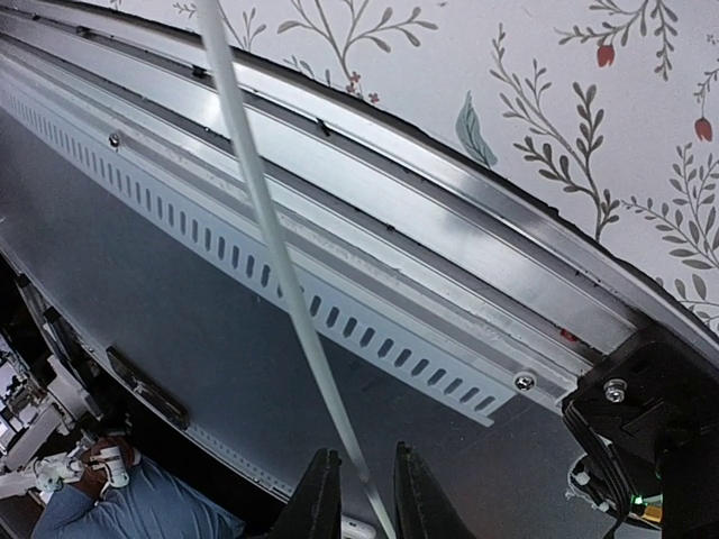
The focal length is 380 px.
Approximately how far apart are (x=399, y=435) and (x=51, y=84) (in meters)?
0.373

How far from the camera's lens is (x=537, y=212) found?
13.3 cm

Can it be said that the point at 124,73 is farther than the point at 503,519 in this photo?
No

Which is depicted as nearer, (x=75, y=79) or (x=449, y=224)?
(x=449, y=224)

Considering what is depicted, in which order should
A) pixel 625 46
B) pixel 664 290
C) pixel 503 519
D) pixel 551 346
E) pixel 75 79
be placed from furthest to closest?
1. pixel 503 519
2. pixel 75 79
3. pixel 551 346
4. pixel 664 290
5. pixel 625 46

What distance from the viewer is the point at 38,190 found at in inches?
12.09

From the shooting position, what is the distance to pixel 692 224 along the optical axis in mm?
105

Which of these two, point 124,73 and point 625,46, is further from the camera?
point 124,73

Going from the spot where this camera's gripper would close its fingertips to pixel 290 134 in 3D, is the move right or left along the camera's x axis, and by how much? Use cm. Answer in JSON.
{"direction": "left", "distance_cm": 3.2}

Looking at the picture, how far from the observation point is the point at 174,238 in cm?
23.3

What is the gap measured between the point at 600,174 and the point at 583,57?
41 mm

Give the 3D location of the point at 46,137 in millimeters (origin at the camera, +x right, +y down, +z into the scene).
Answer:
(-277, -115, 245)

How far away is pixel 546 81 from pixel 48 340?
0.925 m

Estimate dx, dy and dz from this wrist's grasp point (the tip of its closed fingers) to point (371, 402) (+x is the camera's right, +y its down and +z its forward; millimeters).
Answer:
(5, 36, 148)

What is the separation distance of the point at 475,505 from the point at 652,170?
296mm

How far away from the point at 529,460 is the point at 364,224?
0.616 feet

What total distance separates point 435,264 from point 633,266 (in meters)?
0.085

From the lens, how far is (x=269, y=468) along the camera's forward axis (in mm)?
428

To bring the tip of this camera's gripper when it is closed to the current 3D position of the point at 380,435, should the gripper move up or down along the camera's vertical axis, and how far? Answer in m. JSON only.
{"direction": "down", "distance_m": 0.070}

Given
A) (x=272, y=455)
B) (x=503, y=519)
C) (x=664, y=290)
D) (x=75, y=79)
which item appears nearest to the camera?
(x=664, y=290)

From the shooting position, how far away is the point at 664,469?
0.136 meters

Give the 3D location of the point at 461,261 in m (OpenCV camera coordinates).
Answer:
(0.042, -0.003, 0.158)

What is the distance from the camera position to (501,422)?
20.3 cm

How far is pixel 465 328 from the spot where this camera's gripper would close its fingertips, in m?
0.097

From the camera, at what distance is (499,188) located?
5.33 inches

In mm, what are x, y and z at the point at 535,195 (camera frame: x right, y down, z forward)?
(64, -26, 130)

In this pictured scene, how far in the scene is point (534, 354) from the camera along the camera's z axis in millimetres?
167
